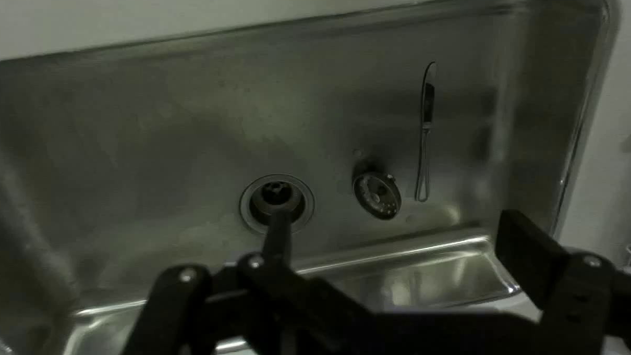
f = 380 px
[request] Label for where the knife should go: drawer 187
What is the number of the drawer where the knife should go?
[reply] The knife should go in drawer 187.
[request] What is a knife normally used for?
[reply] Cutting or spreading food.
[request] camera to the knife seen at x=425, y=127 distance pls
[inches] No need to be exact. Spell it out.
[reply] twenty-two inches
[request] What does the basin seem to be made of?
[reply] It seems to be made of stainless steel.
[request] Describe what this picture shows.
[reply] A metal sink seen from above, with a drain opening, a small round object and a knife in it, and dark gripper parts along the bottom edge.
